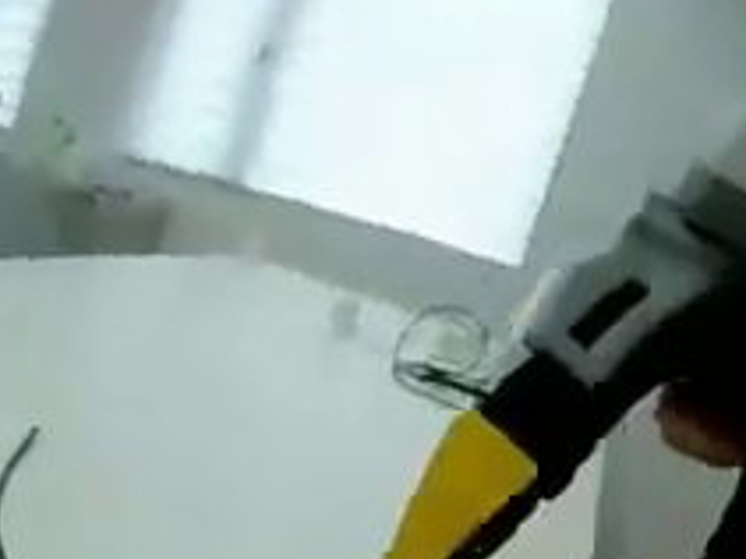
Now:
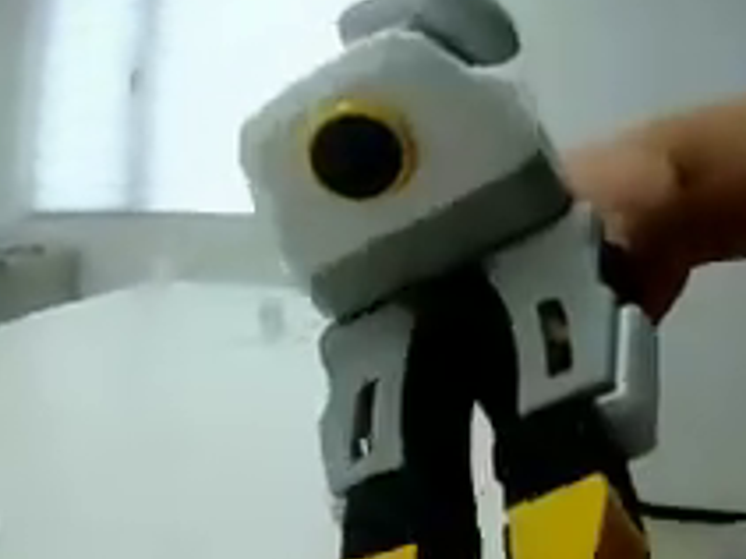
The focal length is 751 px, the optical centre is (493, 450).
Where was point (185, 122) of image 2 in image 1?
[301, 110]
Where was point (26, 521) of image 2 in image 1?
[68, 438]
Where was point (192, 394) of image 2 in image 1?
[255, 370]
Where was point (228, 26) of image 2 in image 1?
[364, 27]
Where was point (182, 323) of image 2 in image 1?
[256, 301]
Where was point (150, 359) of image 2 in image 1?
[219, 326]
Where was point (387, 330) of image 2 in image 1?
moved
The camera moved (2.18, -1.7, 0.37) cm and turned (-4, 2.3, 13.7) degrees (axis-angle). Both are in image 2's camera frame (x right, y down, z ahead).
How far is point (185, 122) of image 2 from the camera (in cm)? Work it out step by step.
Match in image 1: (301, 110)
Lens distortion: too large to triangulate
Depth ≈ 245.6 cm
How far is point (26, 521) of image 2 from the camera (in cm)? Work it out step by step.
Match in image 1: (68, 438)
Lens distortion: too large to triangulate
Depth ≈ 60.3 cm
